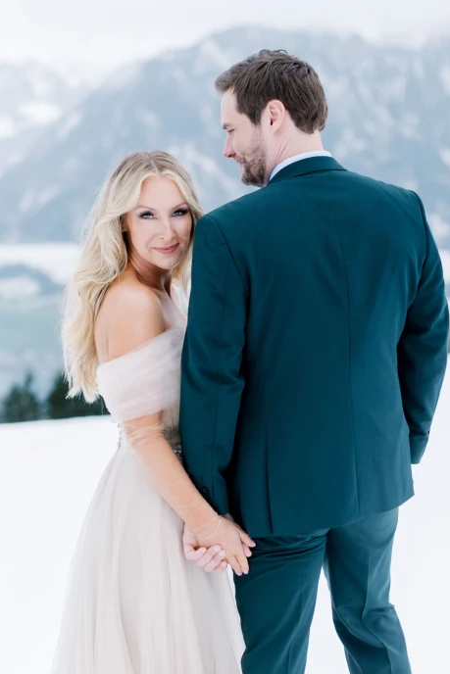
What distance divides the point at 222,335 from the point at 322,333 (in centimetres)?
18

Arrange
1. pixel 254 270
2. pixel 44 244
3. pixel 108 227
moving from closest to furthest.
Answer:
pixel 254 270, pixel 108 227, pixel 44 244

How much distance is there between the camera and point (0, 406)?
8.94 m

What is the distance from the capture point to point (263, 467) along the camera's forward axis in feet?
4.92

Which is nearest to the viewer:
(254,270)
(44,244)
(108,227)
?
(254,270)

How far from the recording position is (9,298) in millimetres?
9593

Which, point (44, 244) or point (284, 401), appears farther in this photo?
point (44, 244)

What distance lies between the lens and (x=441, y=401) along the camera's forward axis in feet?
19.0

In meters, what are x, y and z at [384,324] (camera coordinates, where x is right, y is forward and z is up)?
(0.30, 1.51, 0.02)

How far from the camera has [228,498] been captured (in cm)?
159

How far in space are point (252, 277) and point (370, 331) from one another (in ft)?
0.82

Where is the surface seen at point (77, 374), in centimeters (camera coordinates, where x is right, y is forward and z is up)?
(-34, 183, -9)

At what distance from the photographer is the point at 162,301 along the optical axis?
5.83ft

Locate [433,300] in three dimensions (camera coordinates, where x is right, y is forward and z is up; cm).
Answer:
(43, 162, 7)

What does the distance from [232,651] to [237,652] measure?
0.04 m

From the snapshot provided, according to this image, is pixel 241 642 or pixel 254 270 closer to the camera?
pixel 254 270

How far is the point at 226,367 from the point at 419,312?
46cm

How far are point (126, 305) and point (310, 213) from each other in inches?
17.2

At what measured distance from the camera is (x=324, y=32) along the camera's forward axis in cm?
1070

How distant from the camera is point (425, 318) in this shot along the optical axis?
1.64m

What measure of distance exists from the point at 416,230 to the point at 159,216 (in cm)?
54

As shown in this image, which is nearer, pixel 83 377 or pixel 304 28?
pixel 83 377

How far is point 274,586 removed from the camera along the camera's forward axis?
1.53 metres
